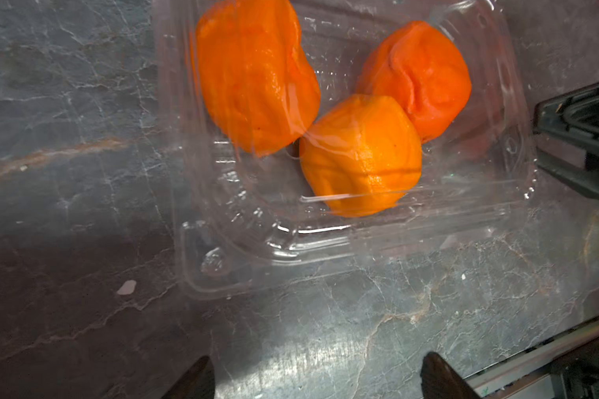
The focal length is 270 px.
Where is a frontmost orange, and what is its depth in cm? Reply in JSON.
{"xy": [362, 145], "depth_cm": 14.1}
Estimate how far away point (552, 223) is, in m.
0.309
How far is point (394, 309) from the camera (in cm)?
20.6
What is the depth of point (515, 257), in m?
0.274
